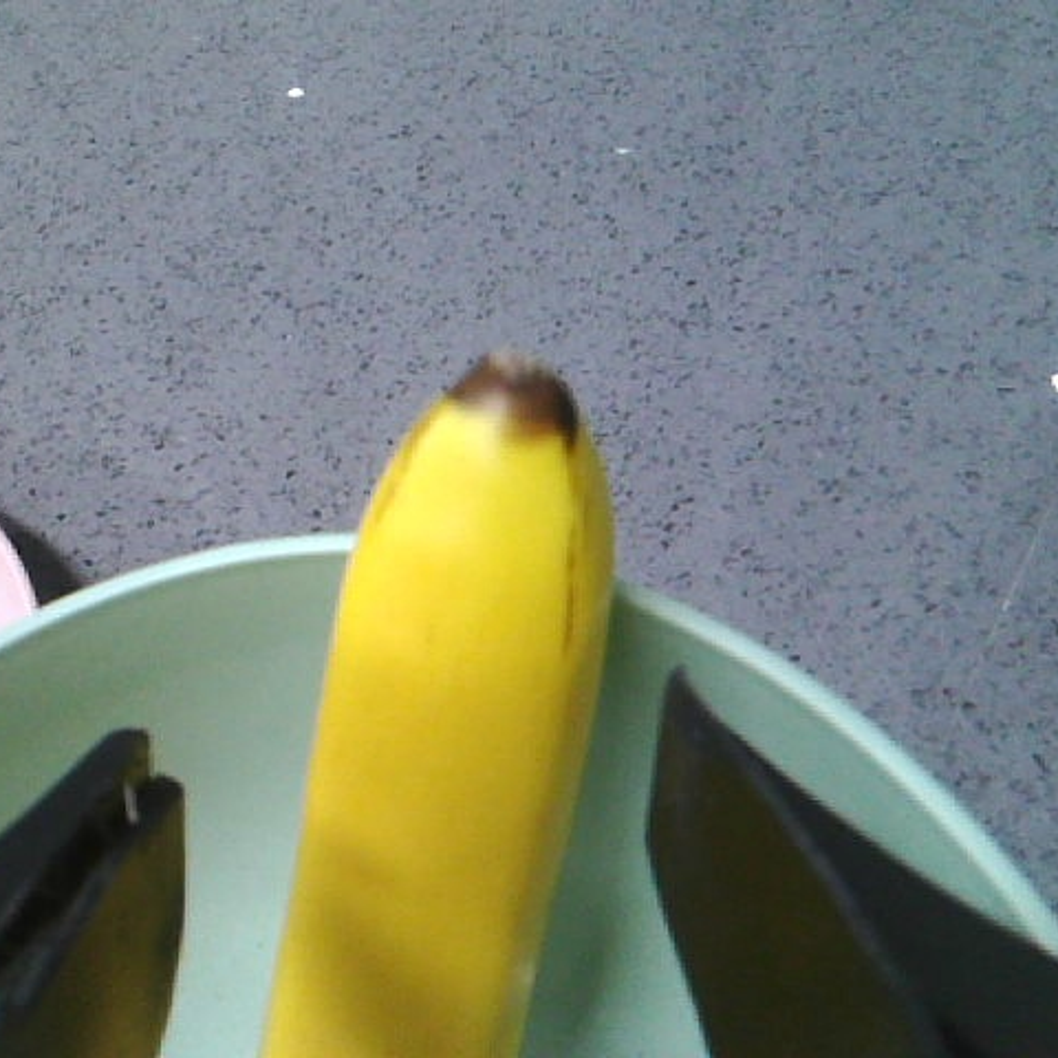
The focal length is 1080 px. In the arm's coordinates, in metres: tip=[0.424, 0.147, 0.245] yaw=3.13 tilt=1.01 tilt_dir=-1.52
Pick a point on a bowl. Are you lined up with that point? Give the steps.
Bowl: at (201, 649)
Spot straight below the gripper: (442, 893)
Gap right in the image ≈ -0.039 m
Gap up in the image ≈ 0.044 m
Image right, in the arm's axes = (cos(yaw), sin(yaw)) = (cos(3.13), sin(3.13)) = (-1.000, 0.012)
Image up, in the arm's axes = (-sin(yaw), cos(yaw)) = (-0.012, -1.000)
Move = gap right * image right + gap up * image up = -0.039 * (-1.000, 0.012) + 0.044 * (-0.012, -1.000) = (0.038, -0.044) m
Goal = tip + move = (0.424, 0.147) + (0.038, -0.044) = (0.462, 0.103) m
Distance to move = sqrt(0.038^2 + (-0.044)^2) = 0.058 m
Lined up (within 0.02 m)? 0.058 >= 0.02, so no
